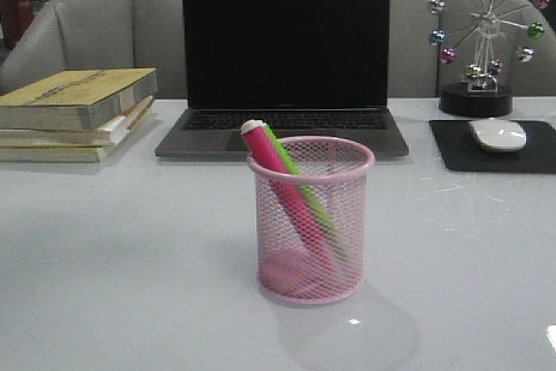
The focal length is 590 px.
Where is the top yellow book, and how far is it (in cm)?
(79, 105), 68.0 cm
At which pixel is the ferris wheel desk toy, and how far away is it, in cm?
(478, 93), 87.8 cm
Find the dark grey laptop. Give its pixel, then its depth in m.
(304, 48), 0.866 m
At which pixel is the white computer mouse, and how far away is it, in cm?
(497, 135), 70.5 cm
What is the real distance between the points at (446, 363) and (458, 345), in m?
0.022
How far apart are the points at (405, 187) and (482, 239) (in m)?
0.135
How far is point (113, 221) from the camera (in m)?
0.556
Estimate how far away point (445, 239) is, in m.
0.516
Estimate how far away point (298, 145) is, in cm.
45.6
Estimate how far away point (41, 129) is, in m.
0.692
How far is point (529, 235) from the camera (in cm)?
52.3
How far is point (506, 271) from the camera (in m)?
0.466
